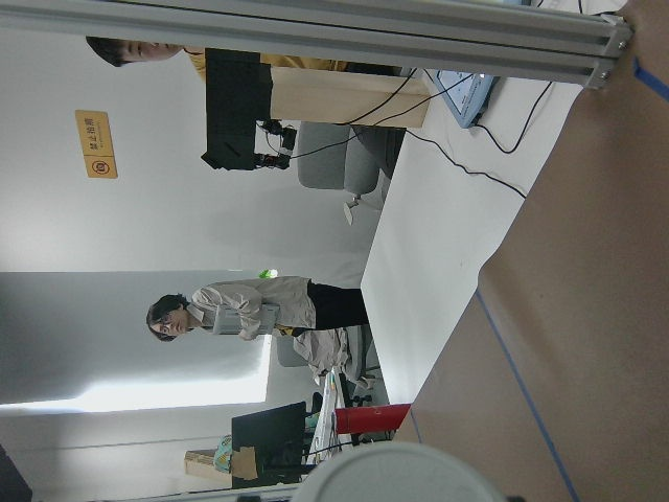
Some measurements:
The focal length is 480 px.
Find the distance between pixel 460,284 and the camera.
Somewhere near 41.9 in.
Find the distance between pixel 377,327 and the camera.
Somewhere near 63.4 in.
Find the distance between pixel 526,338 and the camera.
Somewhere near 26.1 in.
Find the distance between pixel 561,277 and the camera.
Somewhere near 23.3 in.
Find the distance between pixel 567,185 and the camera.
Somewhere near 22.9 in.
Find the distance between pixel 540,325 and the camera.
Somewhere near 24.9 in.
